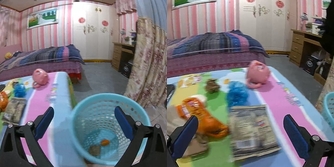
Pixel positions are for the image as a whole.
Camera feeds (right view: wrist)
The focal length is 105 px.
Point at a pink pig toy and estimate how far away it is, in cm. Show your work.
Position in the image: (257, 73)
Opposite edges: (246, 71), (267, 80)
Size in pixels = √((267 - 246)² + (80 - 71)²) = 23 px
Physical size ≈ 8.0 cm
Distance = focal length × physical size / size in pixels = 105 × 8.0 / 23 = 36.5 cm
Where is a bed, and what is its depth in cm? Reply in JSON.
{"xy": [193, 55], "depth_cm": 98.2}
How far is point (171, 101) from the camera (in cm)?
29.8
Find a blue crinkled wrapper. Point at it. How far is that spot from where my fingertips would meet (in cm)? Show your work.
Where the fingertips would meet: pixel (239, 114), depth ≈ 13.1 cm
Blue crinkled wrapper: pixel (237, 92), depth ≈ 27.5 cm
Ahead = object depth - fingertip depth = 27.5 - 13.1 = 14.4 cm
Right of the fingertips ≈ -0.6 cm
Down from the fingertips ≈ -2.0 cm
Straight-line distance = √(ahead² + right² + down²) = √(14.4² + (-0.6)² + (-2.0)²) = 14.6 cm
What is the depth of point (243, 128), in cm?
20.9
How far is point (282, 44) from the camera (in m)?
2.456
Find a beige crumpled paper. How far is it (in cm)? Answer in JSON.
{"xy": [167, 124], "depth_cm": 16.8}
